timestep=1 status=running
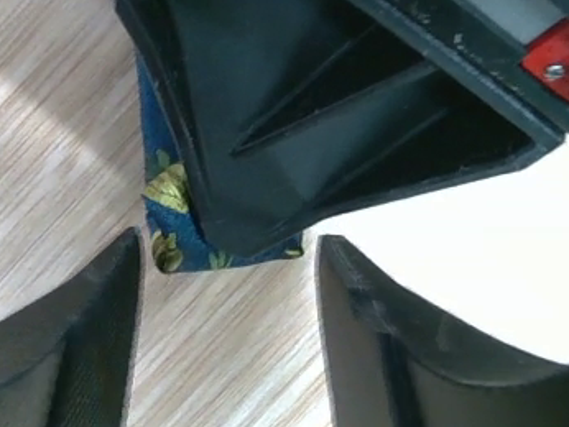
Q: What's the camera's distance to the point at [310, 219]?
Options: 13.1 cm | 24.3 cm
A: 13.1 cm
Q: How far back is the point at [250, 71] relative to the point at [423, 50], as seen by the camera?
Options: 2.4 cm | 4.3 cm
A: 2.4 cm
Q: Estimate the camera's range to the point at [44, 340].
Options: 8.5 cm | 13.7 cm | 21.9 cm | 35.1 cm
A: 8.5 cm
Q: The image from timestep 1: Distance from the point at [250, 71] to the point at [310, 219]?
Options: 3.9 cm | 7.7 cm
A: 3.9 cm
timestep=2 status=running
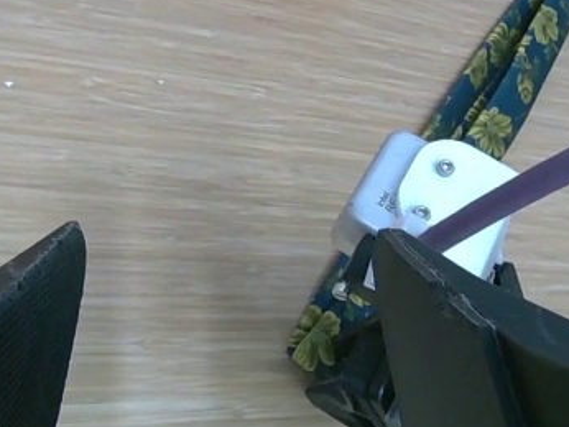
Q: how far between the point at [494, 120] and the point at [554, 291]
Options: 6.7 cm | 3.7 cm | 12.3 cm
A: 12.3 cm
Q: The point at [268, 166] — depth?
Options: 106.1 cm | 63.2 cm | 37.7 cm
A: 37.7 cm
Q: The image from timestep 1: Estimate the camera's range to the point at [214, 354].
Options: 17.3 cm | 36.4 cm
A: 17.3 cm
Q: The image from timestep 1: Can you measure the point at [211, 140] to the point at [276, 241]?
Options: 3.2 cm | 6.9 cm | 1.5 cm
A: 3.2 cm
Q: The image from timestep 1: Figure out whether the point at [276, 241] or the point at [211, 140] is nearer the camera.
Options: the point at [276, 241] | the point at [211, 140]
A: the point at [211, 140]
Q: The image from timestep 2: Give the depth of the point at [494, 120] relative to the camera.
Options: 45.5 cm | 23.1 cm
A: 45.5 cm
